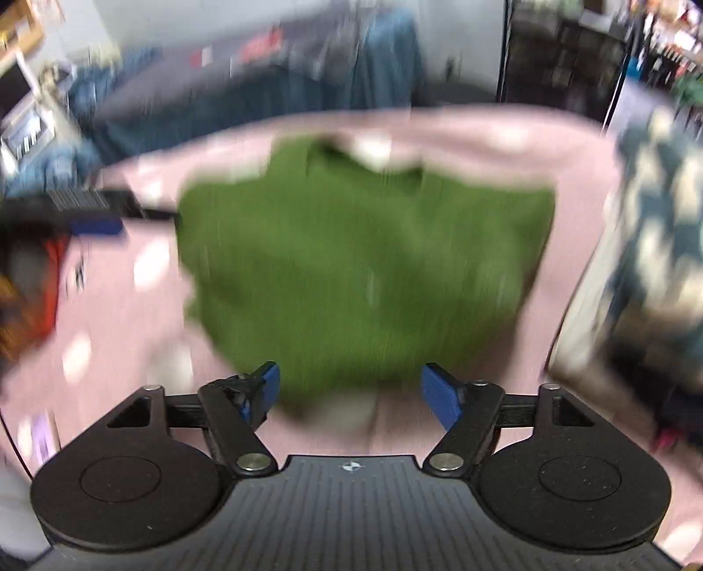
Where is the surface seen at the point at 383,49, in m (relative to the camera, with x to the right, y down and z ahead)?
(0.075, -0.644, 0.702)

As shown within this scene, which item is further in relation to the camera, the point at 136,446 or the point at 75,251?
the point at 75,251

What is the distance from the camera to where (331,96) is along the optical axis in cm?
76.0

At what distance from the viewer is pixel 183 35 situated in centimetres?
128.9

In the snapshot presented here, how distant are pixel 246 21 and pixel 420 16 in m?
0.88

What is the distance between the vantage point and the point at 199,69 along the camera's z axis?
33.32 inches

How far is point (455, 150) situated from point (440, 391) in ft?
1.07

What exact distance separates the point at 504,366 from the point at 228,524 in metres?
0.23

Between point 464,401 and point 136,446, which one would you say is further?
point 464,401

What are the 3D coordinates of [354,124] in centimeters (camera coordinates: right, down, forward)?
(-0.1, -23.3, 42.0)

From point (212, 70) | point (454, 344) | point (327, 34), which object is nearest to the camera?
point (454, 344)

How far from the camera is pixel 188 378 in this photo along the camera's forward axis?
0.30 metres

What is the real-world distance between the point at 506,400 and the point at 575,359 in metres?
0.13

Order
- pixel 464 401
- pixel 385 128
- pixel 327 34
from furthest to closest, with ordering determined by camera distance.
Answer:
pixel 327 34
pixel 385 128
pixel 464 401

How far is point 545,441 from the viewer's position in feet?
0.19

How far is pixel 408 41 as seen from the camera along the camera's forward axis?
819mm

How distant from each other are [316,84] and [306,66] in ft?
0.20

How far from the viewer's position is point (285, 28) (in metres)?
0.66

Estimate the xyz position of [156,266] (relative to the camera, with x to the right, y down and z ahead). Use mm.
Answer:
(-277, -34, 395)

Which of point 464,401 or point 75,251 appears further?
point 75,251

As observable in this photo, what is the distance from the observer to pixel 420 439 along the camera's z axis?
0.679ft

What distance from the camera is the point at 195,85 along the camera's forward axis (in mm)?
796

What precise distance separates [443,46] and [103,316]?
4.565 ft
